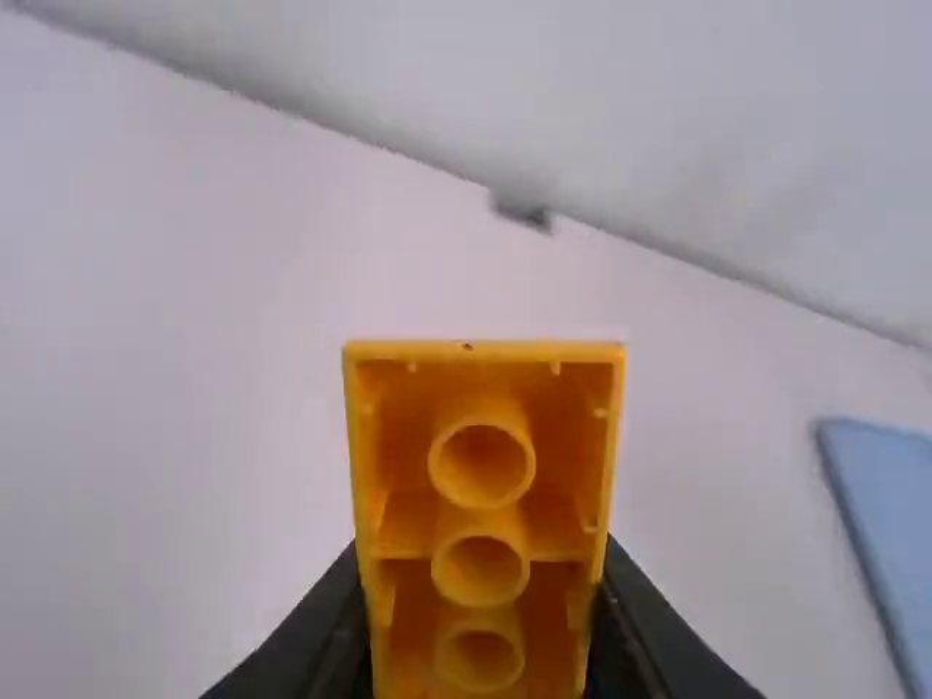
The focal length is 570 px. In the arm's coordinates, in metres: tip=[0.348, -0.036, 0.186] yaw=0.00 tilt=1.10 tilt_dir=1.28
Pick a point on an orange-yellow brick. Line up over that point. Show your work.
Orange-yellow brick: pixel (488, 532)
Where the gripper would land: (481, 561)
Offset right in the image: about -0.011 m
Offset up in the image: about -0.002 m
Image right, in the arm's axes = (cos(yaw), sin(yaw)) = (cos(0.00), sin(0.00)) = (1.000, 0.000)
Image up, in the arm's axes = (-sin(yaw), cos(yaw)) = (0.000, 1.000)
Move = offset right * image right + offset up * image up = -0.011 * (1.000, 0.000) + (-0.002) * (0.000, 1.000) = (-0.011, -0.002) m
Goal = tip + move = (0.348, -0.036) + (-0.011, -0.002) = (0.337, -0.038) m
Length of the move = sqrt((-0.011)^2 + (-0.002)^2) = 0.011 m
Lined up to begin with (within 0.02 m)? 0.011 < 0.02, so yes
